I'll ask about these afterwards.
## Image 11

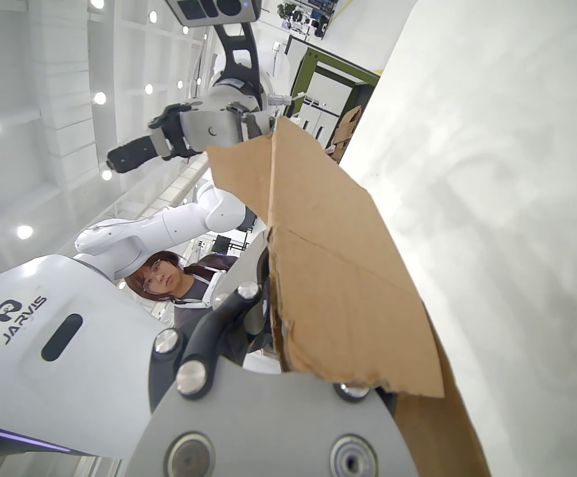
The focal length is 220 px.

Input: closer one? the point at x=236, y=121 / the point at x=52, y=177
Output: point at x=236, y=121
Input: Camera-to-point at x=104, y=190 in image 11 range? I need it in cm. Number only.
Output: 460.3
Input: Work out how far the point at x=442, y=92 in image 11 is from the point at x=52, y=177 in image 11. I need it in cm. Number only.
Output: 552.8
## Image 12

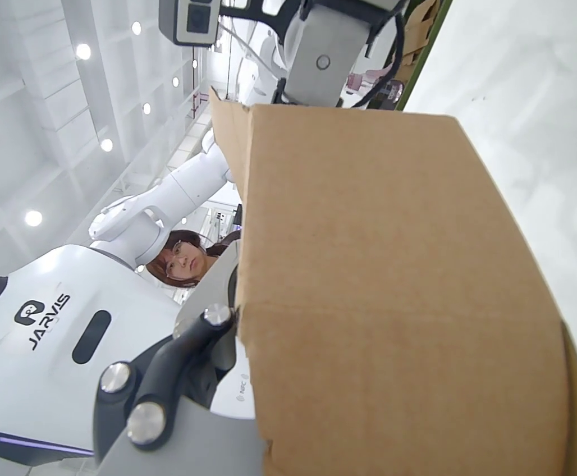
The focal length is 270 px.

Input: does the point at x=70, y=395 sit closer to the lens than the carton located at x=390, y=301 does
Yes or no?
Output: no
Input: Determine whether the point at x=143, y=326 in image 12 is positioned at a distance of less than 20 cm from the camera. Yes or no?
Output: no
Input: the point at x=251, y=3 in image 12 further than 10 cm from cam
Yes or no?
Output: yes
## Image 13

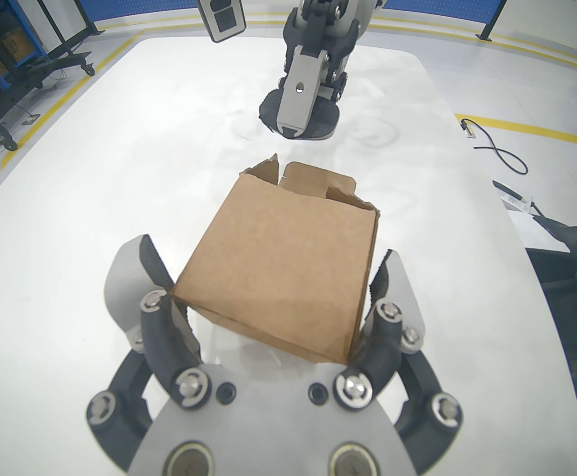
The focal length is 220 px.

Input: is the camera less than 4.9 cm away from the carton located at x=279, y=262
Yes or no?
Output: no
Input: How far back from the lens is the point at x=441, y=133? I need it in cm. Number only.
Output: 28.7
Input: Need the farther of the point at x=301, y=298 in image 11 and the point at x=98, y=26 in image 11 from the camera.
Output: point at x=98, y=26 in image 11
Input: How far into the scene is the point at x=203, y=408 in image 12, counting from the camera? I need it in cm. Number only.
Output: 6.0
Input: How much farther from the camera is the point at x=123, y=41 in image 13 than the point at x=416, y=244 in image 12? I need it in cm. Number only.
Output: 205.5
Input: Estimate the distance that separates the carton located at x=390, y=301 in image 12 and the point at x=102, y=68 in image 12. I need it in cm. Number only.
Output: 583.7
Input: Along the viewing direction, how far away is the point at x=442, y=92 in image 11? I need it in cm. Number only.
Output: 29.5
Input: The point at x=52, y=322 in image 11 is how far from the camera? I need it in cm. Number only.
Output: 28.0
